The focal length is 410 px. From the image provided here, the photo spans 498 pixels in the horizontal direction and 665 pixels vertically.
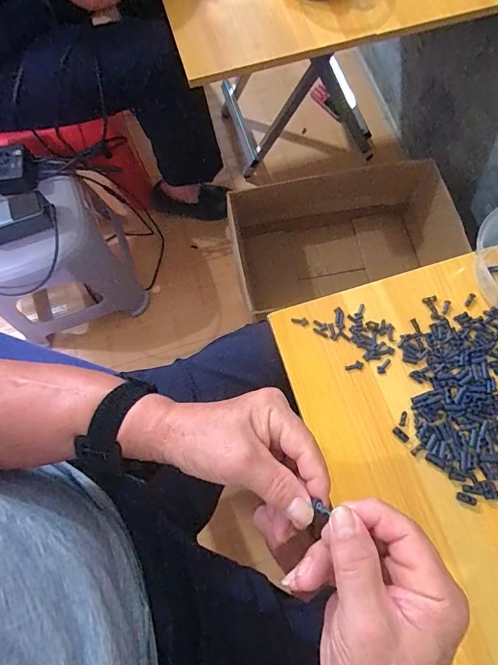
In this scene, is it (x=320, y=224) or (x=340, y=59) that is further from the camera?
(x=340, y=59)

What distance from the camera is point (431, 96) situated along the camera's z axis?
100.2 cm

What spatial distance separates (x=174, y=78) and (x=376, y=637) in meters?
0.93

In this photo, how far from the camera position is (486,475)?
16.60 inches

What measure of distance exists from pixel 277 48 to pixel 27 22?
0.44 metres

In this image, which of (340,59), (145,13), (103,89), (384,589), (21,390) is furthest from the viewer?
(340,59)

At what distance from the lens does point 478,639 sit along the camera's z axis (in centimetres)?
38.4

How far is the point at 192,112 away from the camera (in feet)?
2.90

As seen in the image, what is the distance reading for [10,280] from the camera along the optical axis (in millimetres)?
784

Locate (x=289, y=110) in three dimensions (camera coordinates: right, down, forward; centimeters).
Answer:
(10.0, -54.6, 96.9)

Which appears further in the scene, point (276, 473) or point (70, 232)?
point (70, 232)

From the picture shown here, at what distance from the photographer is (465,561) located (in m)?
0.40

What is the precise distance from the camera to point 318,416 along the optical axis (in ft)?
1.47

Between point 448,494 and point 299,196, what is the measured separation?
75.3cm

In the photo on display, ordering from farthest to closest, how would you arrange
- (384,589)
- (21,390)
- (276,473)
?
(21,390) → (276,473) → (384,589)

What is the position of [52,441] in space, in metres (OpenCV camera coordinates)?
(-0.143, 0.078, 0.304)

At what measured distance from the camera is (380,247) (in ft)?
3.46

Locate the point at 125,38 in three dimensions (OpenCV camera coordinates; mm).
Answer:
(-223, -541, 727)

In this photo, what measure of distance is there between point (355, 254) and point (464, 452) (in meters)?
0.73

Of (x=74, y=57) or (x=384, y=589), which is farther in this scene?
(x=74, y=57)

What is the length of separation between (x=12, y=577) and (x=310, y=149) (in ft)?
3.90

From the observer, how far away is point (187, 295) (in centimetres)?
108.0

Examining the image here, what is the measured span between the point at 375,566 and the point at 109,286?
802 millimetres
